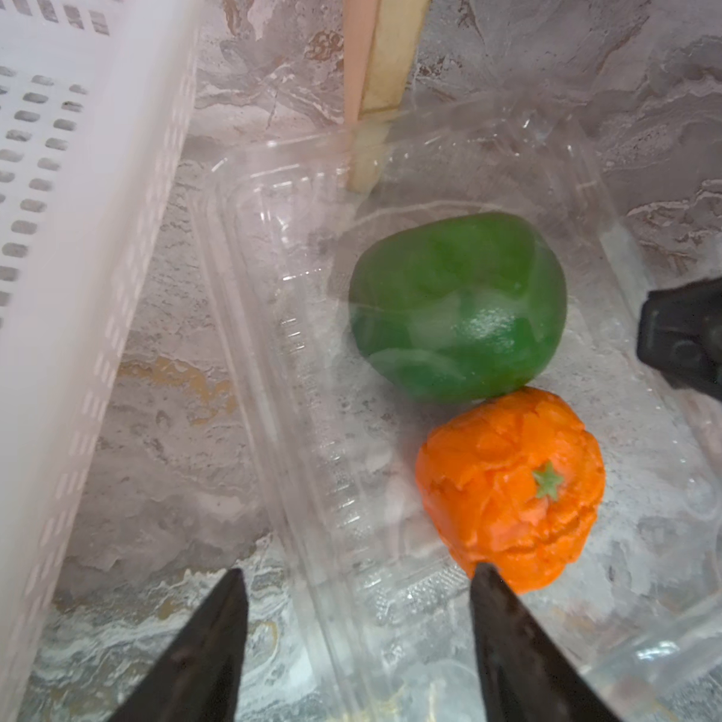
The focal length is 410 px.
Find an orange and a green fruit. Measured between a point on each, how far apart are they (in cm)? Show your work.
Orange: at (512, 488), depth: about 12.1 cm
Green fruit: at (458, 306), depth: about 11.8 cm
Difference across the image: about 5.3 cm
Depth difference = 12.1 - 11.8 = 0.3 cm
Distance = sqrt(difference across the image^2 + depth difference^2) = sqrt(5.3^2 + 0.3^2) = 5.3 cm
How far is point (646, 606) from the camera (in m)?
0.170
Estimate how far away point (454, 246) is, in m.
0.124
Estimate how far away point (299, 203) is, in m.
0.191
